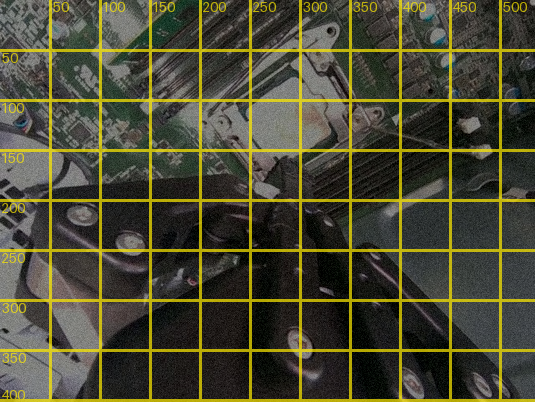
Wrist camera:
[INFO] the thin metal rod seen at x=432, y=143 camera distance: 8.2 inches
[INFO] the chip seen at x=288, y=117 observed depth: 7.9 inches
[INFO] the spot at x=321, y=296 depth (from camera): 3.6 inches
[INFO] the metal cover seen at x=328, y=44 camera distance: 7.3 inches
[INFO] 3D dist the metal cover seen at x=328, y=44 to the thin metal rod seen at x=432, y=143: 3.6 inches
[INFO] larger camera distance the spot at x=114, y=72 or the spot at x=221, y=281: the spot at x=114, y=72
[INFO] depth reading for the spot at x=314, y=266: 3.5 inches
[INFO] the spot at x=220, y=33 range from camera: 7.2 inches
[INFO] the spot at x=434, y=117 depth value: 7.8 inches
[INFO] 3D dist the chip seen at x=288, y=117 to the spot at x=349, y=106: 1.5 inches
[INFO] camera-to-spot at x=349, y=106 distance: 7.9 inches
